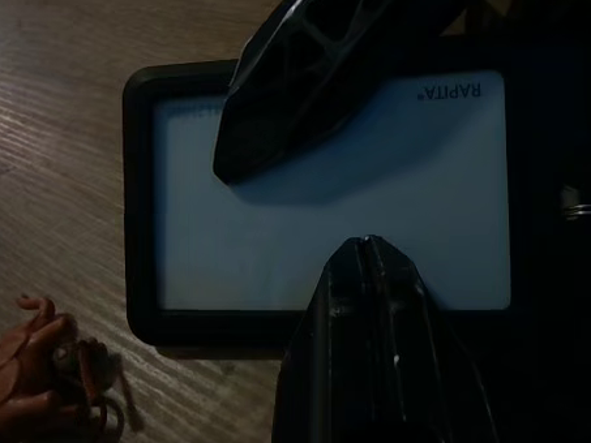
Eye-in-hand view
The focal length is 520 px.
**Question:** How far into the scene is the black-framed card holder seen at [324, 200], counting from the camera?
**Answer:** 4.4 in

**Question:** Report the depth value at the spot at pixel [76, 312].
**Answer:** 5.7 in

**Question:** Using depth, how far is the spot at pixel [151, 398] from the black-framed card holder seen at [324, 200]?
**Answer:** 2.5 in

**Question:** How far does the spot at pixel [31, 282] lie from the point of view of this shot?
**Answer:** 6.1 in

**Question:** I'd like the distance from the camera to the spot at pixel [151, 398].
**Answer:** 5.0 in

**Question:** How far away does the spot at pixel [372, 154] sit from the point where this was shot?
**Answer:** 4.4 in

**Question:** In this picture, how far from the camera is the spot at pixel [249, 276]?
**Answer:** 4.6 in

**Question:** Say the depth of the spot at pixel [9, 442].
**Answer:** 4.7 in

